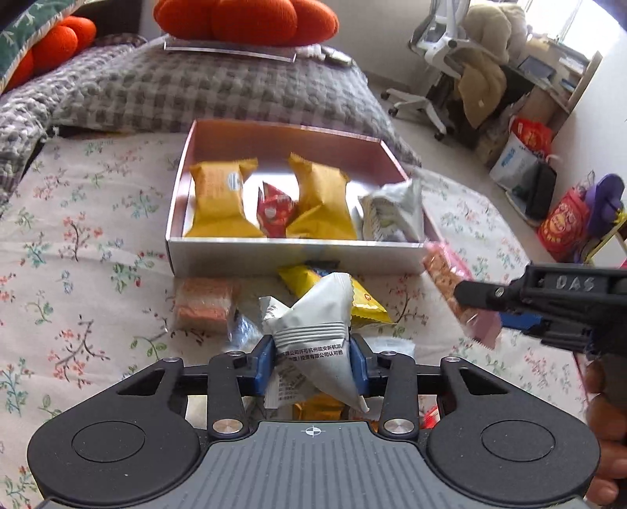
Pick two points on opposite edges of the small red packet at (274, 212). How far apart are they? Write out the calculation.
True size ≈ 3.2 cm
Opposite edges: (257, 206), (291, 218)
Size in the image = sqrt((291 - 257)^2 + (218 - 206)^2) = 36 px
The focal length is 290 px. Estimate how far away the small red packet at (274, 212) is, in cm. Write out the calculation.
Distance = focal length * true size / size in the image = 290 * 3.2 / 36 = 25.8 cm
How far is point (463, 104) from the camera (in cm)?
147.4
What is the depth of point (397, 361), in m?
0.095
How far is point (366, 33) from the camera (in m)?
1.612
